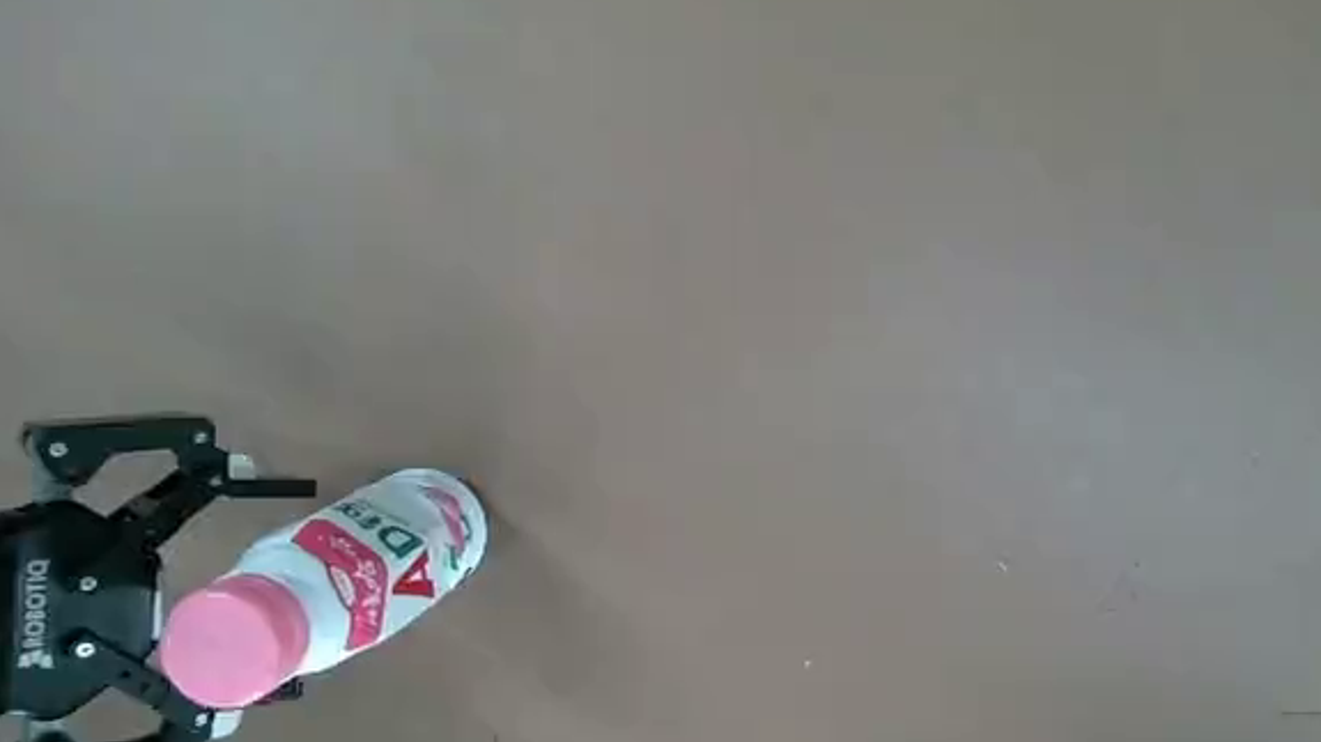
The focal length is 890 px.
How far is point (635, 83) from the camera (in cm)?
44.1
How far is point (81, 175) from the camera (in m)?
0.447
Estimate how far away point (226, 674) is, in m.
0.268
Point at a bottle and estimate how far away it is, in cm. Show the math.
Position in the image: (366, 561)
Opposite edges: (291, 524), (355, 654)
Apparent span = sqrt((355 - 291)^2 + (654 - 524)^2) = 145 px
True span: about 5.3 cm
Distance = focal length * true span / apparent span = 890 * 5.3 / 145 = 32.5 cm
